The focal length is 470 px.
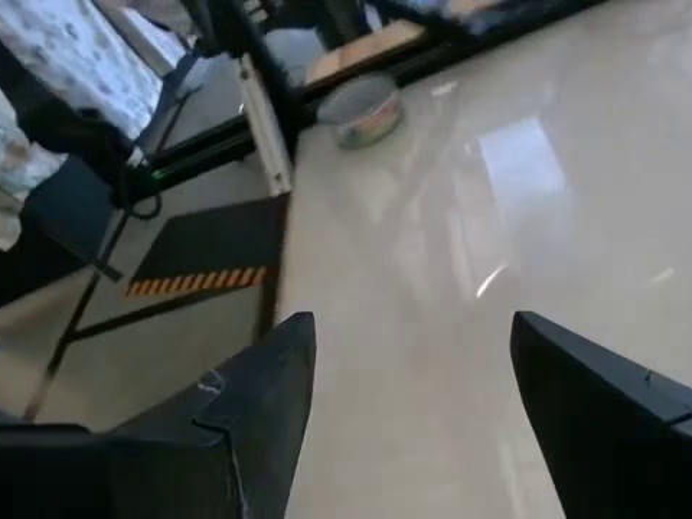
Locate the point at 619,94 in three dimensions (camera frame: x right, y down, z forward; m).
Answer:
(0.230, -0.139, 0.377)

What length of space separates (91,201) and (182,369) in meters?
1.38

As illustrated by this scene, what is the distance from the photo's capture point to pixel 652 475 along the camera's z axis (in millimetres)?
59

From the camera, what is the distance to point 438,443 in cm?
26.0

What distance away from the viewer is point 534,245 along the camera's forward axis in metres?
0.32

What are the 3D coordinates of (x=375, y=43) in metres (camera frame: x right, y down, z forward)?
(0.039, -0.279, 0.606)

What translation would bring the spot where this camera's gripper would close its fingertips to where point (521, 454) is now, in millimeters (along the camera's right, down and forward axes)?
(73, 83, 128)

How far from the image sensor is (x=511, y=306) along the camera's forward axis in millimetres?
296

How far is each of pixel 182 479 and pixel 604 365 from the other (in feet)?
0.21

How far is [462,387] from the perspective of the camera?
27.5 centimetres

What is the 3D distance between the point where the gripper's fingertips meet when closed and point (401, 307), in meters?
0.23

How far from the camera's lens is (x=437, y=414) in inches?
10.68

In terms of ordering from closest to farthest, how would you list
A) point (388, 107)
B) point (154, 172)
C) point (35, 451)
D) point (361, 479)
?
point (35, 451) < point (361, 479) < point (388, 107) < point (154, 172)

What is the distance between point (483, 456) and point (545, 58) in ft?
1.30

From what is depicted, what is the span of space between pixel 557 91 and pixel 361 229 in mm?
220

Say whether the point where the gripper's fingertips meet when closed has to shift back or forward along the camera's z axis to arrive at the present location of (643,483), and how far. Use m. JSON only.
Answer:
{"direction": "back", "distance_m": 0.047}

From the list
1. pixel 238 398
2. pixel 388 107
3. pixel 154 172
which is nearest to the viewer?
pixel 238 398

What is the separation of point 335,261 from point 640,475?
34.2 centimetres

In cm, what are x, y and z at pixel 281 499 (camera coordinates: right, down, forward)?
(-1.1, 4.1, 8.2)

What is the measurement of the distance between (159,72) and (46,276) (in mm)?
1668

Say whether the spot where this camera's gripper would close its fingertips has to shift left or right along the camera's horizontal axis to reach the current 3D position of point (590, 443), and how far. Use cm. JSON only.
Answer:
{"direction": "right", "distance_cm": 2.1}

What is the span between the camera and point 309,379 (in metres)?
0.10

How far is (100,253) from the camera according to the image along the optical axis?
2.50 meters

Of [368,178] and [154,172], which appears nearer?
[368,178]

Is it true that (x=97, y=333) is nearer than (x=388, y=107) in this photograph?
No

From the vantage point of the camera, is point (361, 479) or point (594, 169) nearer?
point (361, 479)

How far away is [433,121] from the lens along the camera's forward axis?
0.47 meters
